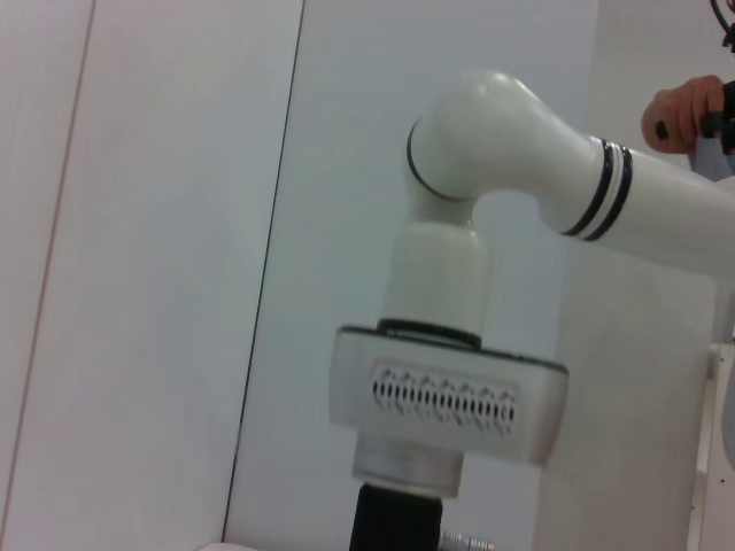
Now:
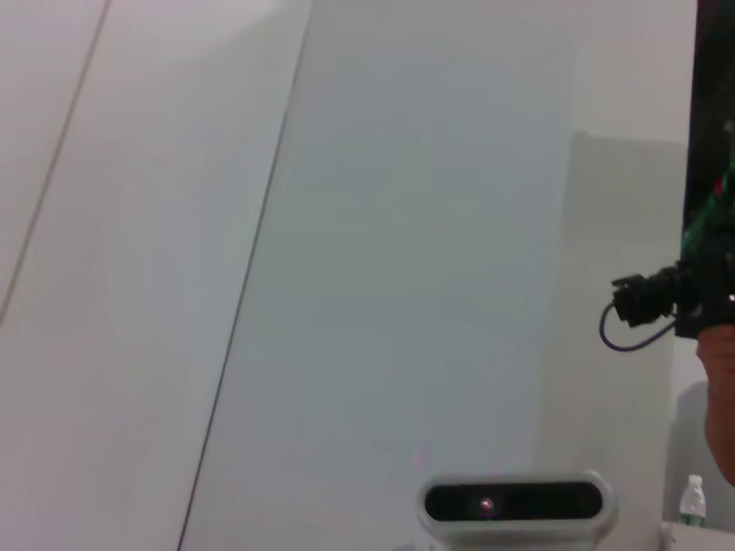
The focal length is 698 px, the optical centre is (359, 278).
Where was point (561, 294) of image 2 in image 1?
[612, 130]
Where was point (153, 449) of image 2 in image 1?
[215, 289]
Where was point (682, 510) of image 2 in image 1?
[734, 334]
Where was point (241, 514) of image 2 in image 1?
[300, 344]
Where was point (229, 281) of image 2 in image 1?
[267, 135]
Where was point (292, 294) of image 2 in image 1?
[328, 144]
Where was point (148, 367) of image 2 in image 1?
[202, 216]
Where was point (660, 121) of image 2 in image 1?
out of view
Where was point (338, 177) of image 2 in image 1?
[364, 21]
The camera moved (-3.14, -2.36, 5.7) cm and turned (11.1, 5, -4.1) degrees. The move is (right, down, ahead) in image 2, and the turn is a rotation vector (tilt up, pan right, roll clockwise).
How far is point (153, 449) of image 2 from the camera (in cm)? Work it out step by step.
In image 1: (215, 289)
Lens distortion: small
Without the rotation = (215, 289) rotated by (-11.1, -5, 4.1) degrees = (141, 415)
Disparity in y = 415 - 449 = -34 px
Pixels from centre = 415 - 278 = 137 px
Depth = (focal length · move down - pixels from centre · move ahead) / disparity = (698 · (-2.36) - 137 · 5.7) / (-34) = (-1647.28 - 780.9) / (-34) = -2428.18 / (-34) = 71.4 cm
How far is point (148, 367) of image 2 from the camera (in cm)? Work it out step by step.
In image 1: (202, 216)
Lens distortion: small
Without the rotation = (202, 216) rotated by (-11.1, -5, 4.1) degrees = (137, 338)
Disparity in y = 338 - 367 = -29 px
Pixels from centre = 338 - 278 = 60 px
Depth = (focal length · move down - pixels from centre · move ahead) / disparity = (698 · (-2.36) - 60 · 5.7) / (-29) = (-1647.28 - 342) / (-29) = -1989.28 / (-29) = 68.6 cm
